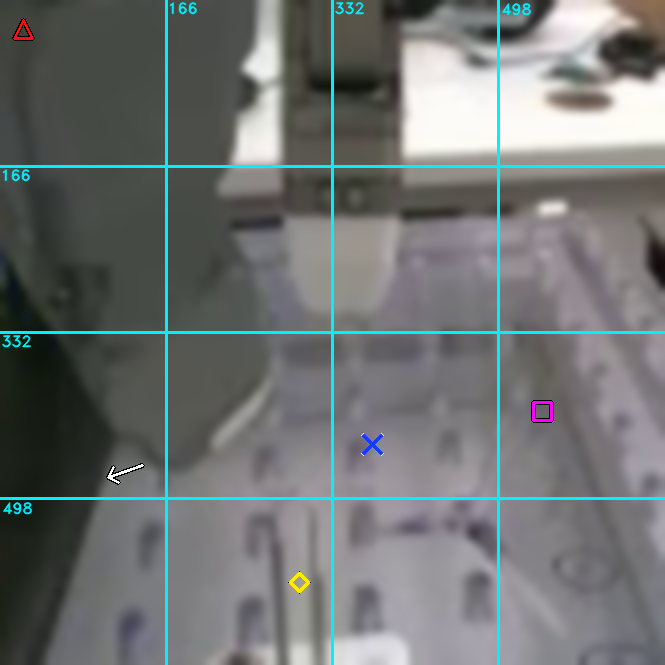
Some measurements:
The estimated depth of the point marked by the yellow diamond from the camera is 8.4 in.
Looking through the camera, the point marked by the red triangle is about 2.7 in away.
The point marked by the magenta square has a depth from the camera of 10.2 in.
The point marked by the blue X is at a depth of 10.0 in.
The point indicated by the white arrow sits 9.8 in from the camera.
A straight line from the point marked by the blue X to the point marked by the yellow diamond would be 1.9 in long.
